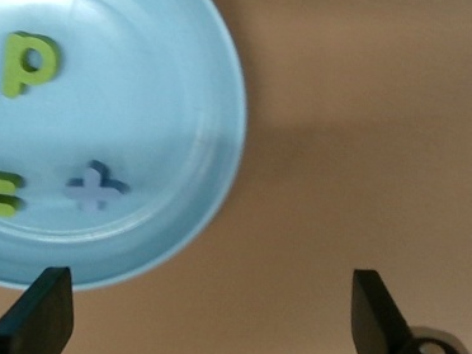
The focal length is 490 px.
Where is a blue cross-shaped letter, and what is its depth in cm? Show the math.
Pixel: (93, 189)
Endpoints: (80, 204), (108, 175)
Size in pixels = sqrt((108 - 80)^2 + (204 - 175)^2) = 40 px
True size: about 2.2 cm
Depth = focal length * true size / size in pixels = 490 * 2.2 / 40 = 26.9 cm
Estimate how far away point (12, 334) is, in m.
0.115
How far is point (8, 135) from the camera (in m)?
0.256
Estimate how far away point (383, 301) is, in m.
0.128
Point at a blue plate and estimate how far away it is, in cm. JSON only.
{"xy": [39, 93], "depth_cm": 25.1}
